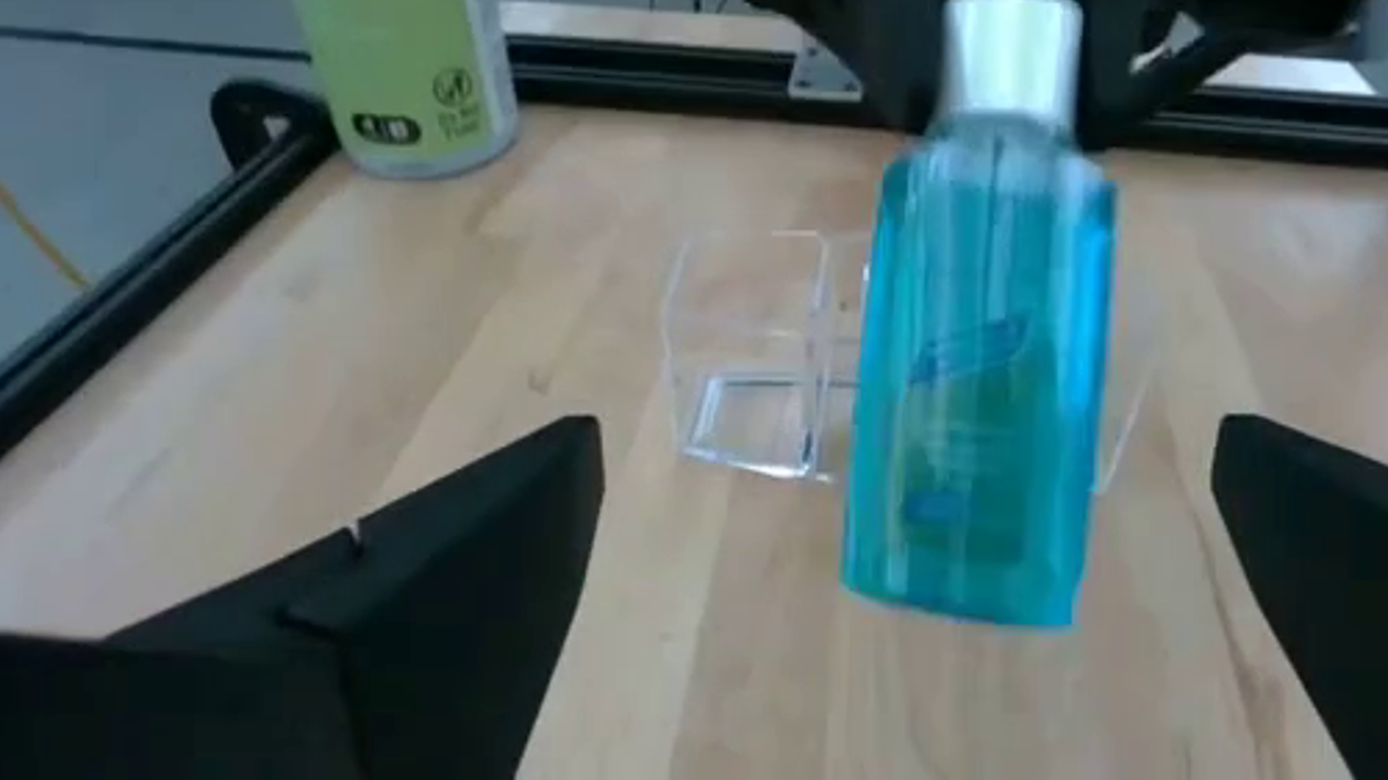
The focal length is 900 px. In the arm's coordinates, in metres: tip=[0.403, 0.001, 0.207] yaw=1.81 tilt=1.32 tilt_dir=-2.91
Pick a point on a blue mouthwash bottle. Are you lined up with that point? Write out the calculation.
Blue mouthwash bottle: at (992, 242)
Going straight down, the gripper lands at: (898, 516)
Gap right in the image ~ 0.012 m
Gap up in the image ~ 0.023 m
Image right, in the arm's axes = (cos(yaw), sin(yaw)) = (cos(1.81), sin(1.81)) = (-0.237, 0.972)
Image up, in the arm's axes = (-sin(yaw), cos(yaw)) = (-0.972, -0.237)
Move = gap right * image right + gap up * image up = 0.012 * (-0.237, 0.972) + 0.023 * (-0.972, -0.237) = (-0.025, 0.006) m
New position = tip + move = (0.403, 0.001) + (-0.025, 0.006) = (0.378, 0.007) m
Length of the move = sqrt((-0.025)**2 + 0.006**2) = 0.026 m
Lined up (within 0.02 m)? 0.026 >= 0.02, so no
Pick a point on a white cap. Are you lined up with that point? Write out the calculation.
White cap: at (1011, 18)
Going straight down, the gripper lands at: (898, 516)
Gap right in the image ~ 0.015 m
Gap up in the image ~ 0.048 m
Image right, in the arm's axes = (cos(yaw), sin(yaw)) = (cos(1.81), sin(1.81)) = (-0.237, 0.972)
Image up, in the arm's axes = (-sin(yaw), cos(yaw)) = (-0.972, -0.237)
Move = gap right * image right + gap up * image up = 0.015 * (-0.237, 0.972) + 0.048 * (-0.972, -0.237) = (-0.050, 0.003) m
New position = tip + move = (0.403, 0.001) + (-0.050, 0.003) = (0.353, 0.004) m
Length of the move = sqrt((-0.050)**2 + 0.003**2) = 0.050 m
Lined up (within 0.02 m)? 0.050 >= 0.02, so no
